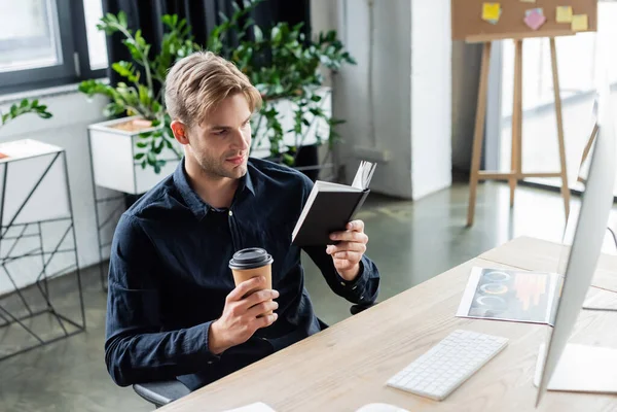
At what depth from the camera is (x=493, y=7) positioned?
13.8 feet

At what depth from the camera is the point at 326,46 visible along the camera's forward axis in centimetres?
485

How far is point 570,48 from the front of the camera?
5.84m

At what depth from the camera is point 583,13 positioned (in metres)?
4.12

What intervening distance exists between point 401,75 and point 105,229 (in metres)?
1.91

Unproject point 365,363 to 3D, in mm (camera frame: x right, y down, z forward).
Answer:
(111, 306, 1633)

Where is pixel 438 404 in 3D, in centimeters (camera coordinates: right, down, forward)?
(23, 35, 147)

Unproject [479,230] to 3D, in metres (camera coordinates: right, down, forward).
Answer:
(0.91, 0.13, 4.46)

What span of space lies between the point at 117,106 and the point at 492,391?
2765 mm

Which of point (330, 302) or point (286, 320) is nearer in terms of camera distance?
point (286, 320)

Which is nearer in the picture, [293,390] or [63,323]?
[293,390]

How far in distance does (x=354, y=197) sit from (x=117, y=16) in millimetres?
2670

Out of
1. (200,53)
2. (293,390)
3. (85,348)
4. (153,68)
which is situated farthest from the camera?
(153,68)

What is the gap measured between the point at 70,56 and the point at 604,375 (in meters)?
3.26

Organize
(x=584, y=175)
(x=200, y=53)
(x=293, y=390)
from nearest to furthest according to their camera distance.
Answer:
(x=584, y=175) < (x=293, y=390) < (x=200, y=53)

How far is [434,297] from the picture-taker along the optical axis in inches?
75.7

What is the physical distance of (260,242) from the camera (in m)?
1.97

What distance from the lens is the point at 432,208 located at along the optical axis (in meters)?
4.88

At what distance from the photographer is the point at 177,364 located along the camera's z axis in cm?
174

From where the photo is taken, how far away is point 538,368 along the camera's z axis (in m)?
1.57

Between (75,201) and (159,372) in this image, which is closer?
(159,372)

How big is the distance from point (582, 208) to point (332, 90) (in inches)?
166

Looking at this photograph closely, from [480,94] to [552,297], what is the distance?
8.59 ft
